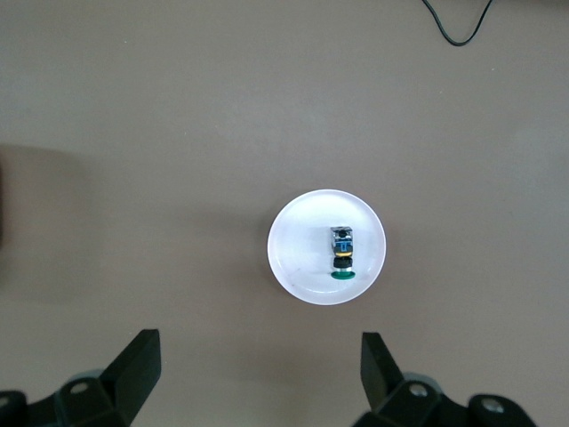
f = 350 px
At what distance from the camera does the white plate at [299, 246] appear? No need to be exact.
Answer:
22 inches.
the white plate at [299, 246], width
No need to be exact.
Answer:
7 inches.
